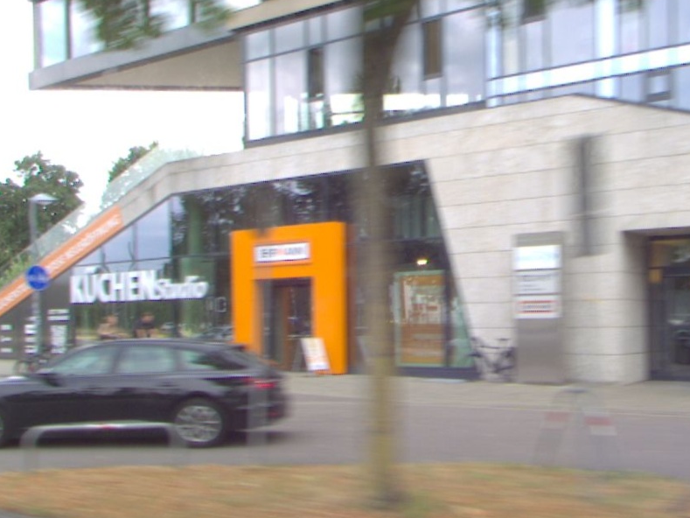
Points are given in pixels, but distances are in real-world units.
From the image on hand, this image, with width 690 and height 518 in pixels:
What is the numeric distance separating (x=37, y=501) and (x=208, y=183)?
20.9 m

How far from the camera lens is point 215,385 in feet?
39.7

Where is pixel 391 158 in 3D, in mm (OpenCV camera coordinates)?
(384, -750, 6878)

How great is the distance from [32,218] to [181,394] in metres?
72.0

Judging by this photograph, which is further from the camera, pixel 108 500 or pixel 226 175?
pixel 226 175

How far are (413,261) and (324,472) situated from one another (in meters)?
28.7

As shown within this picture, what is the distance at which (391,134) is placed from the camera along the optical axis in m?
6.87

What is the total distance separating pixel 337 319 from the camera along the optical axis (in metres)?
23.9

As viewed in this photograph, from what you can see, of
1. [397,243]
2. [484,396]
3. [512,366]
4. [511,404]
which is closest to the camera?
[397,243]

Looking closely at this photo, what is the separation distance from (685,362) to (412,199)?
53.6 feet

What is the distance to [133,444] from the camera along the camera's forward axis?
40.9ft

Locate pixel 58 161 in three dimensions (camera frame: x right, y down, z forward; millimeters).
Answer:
(-24947, -8054, 82086)

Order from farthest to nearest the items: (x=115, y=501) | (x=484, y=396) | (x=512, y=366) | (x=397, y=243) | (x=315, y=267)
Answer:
(x=315, y=267), (x=512, y=366), (x=484, y=396), (x=115, y=501), (x=397, y=243)

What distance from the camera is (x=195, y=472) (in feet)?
29.8

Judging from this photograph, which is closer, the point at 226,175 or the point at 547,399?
the point at 547,399

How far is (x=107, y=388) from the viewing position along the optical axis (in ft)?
40.4

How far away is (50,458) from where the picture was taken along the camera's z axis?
11212mm

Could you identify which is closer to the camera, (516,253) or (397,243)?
(397,243)

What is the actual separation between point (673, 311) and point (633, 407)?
7729mm

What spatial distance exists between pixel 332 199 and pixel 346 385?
17.0m

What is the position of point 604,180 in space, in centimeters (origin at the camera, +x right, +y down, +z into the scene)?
(206, -60, 665)

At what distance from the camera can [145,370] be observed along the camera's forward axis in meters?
13.3

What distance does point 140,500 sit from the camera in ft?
24.7
